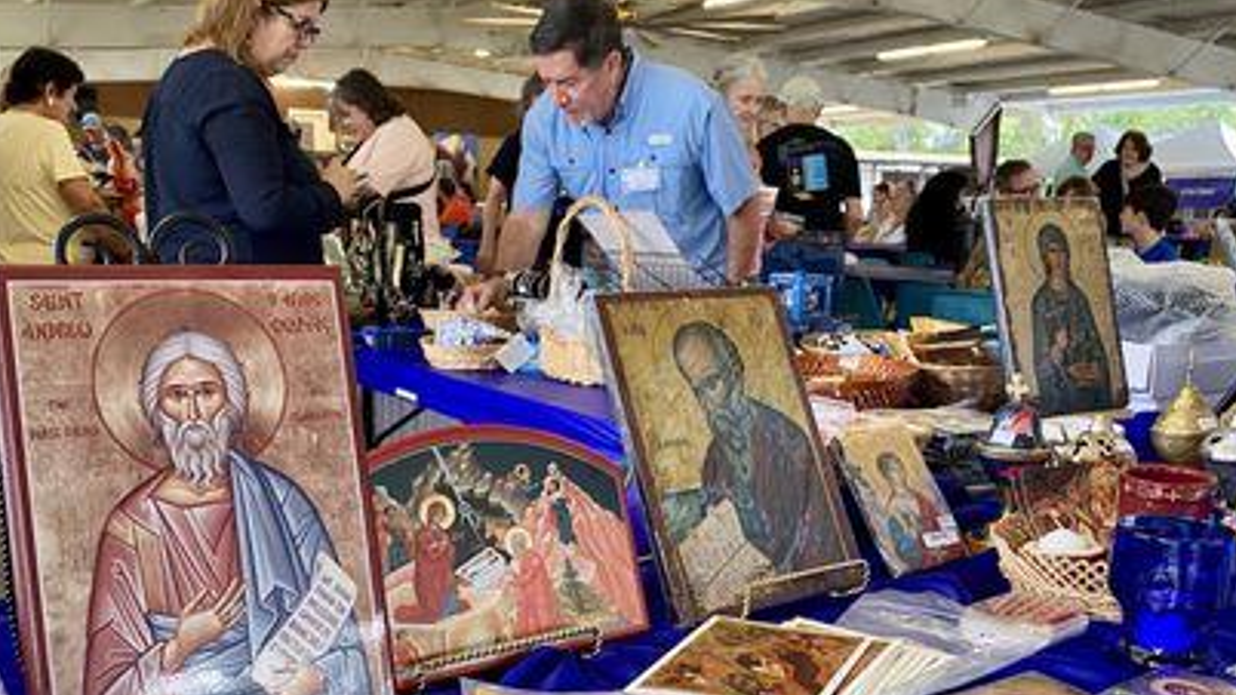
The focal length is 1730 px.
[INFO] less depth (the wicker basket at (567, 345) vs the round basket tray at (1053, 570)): round basket tray
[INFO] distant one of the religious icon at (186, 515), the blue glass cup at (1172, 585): blue glass cup
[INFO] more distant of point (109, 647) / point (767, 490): point (767, 490)
